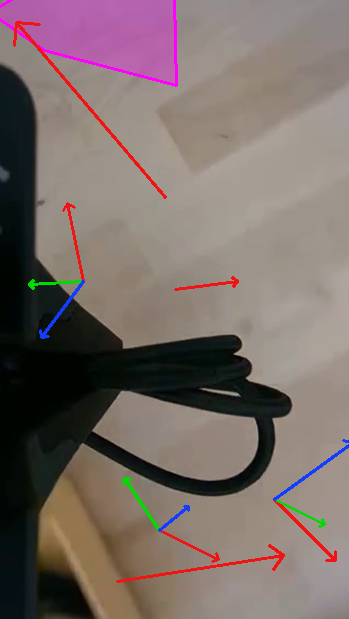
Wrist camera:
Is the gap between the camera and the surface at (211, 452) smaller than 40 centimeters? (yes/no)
Yes.
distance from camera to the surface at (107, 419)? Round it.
21 centimeters.
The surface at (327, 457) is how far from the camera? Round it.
20 centimeters.
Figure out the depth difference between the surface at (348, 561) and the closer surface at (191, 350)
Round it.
10 centimeters.
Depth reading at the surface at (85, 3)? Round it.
22 centimeters.
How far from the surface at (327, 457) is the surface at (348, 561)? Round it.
6 centimeters.
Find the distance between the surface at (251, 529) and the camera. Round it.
20 centimeters.
